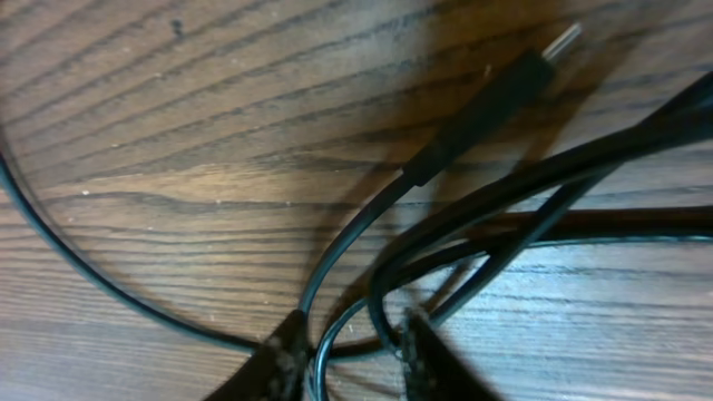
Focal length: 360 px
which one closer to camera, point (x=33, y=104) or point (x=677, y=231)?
Point (x=677, y=231).

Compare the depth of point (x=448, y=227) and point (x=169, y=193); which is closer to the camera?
Point (x=448, y=227).

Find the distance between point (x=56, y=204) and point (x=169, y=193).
5.7 cm.

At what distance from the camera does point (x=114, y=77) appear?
9.9 cm.

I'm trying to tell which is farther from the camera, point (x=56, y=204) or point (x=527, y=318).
Point (x=56, y=204).

